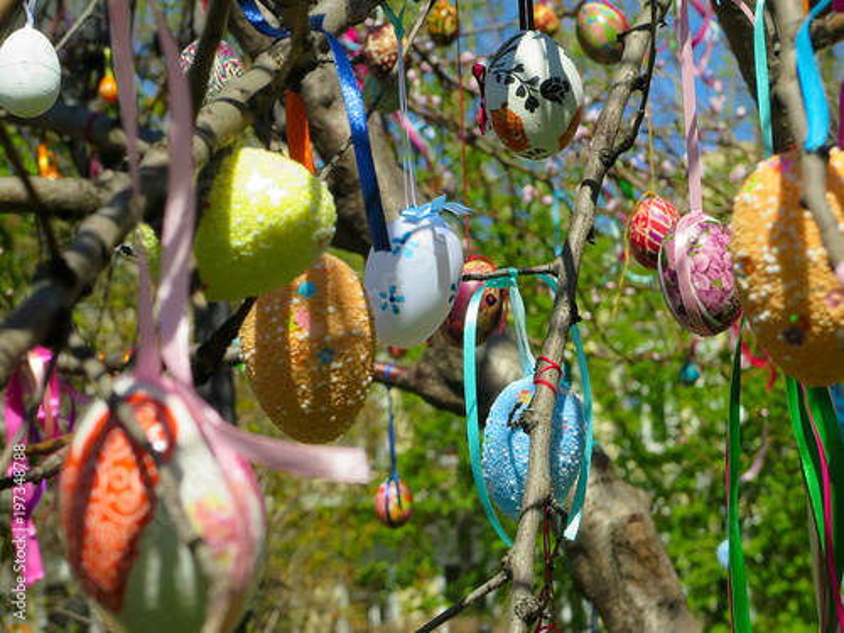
What's the distance to the blue glitter egg seen at (519, 446) from the camera position? roughly 657 mm
How far does the white egg with flower design seen at (414, 277) extend at its longest? roughly 64 mm
Do you know how wide the white egg with flower design seen at (414, 277) is? roughly 39 mm
How wide is the teal ribbon seen at (527, 370) from the gripper's point of view? roughly 57 mm
how far apart the white egg with flower design seen at (414, 277) and the teal ribbon seen at (527, 370) roughly 140 mm
how wide the blue glitter egg seen at (519, 446) is? roughly 45 mm
What does the ribbon bow seen at (434, 210) measure lengthwise? roughly 31 mm
Determine the length of the teal ribbon seen at (527, 370). roughly 125 mm
